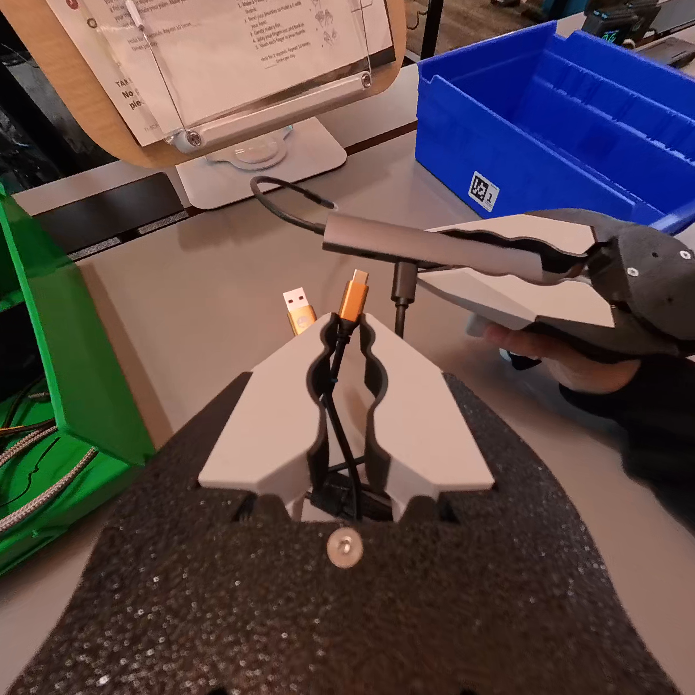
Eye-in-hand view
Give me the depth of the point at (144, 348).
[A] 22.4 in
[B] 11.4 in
B
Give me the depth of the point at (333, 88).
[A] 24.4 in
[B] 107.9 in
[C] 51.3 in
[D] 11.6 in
D
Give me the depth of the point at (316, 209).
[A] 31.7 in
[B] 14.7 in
B
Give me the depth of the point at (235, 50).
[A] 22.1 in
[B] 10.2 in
B
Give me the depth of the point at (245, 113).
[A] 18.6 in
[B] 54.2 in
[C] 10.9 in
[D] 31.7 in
C
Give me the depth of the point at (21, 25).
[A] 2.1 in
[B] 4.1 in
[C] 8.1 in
C
